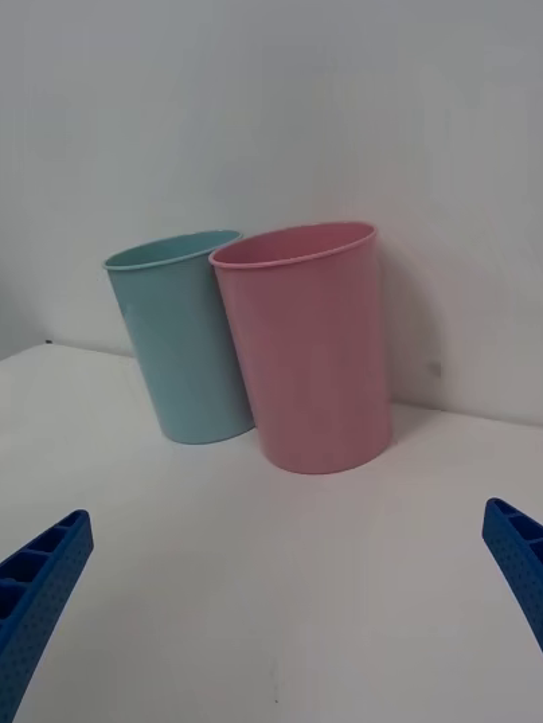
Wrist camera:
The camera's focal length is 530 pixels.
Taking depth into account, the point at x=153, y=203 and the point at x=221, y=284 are 32.2 cm apart.
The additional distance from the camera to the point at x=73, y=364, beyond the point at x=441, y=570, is 58.8 cm.
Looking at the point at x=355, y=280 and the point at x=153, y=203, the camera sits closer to the point at x=355, y=280.
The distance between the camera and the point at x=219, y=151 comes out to 64.7 cm.
